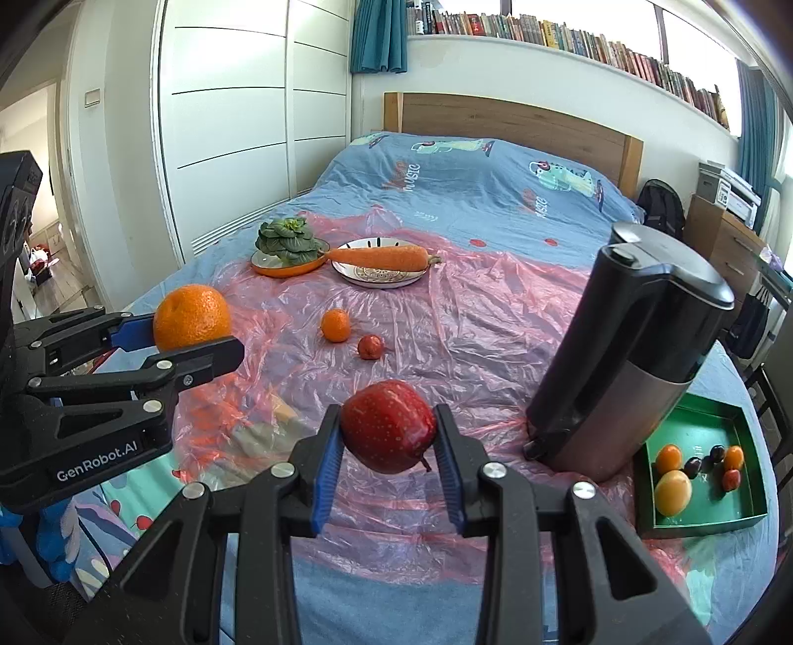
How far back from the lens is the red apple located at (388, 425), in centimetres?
9.9
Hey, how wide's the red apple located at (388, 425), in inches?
1.3
